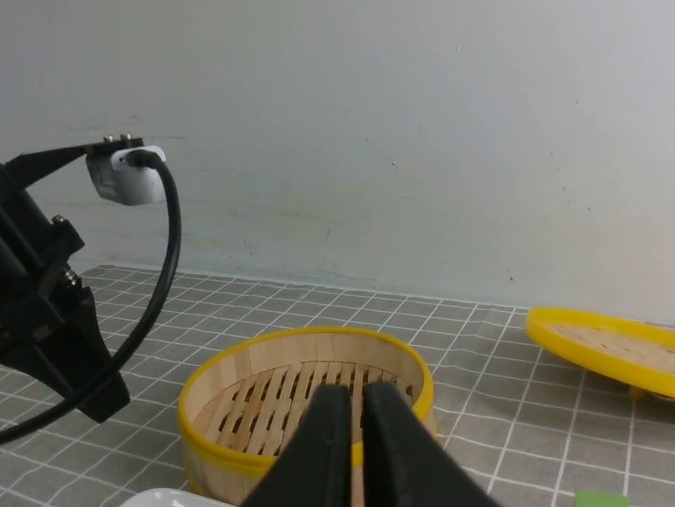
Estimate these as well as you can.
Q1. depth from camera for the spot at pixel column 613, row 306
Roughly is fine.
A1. 78 centimeters

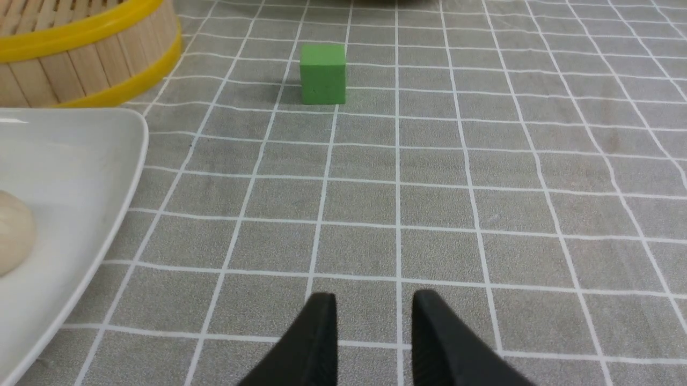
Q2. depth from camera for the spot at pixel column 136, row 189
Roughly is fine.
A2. 31 centimeters

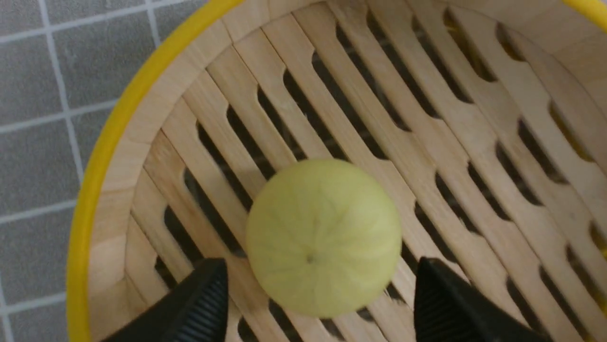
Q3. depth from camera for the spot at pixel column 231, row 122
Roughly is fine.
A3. 17 centimeters

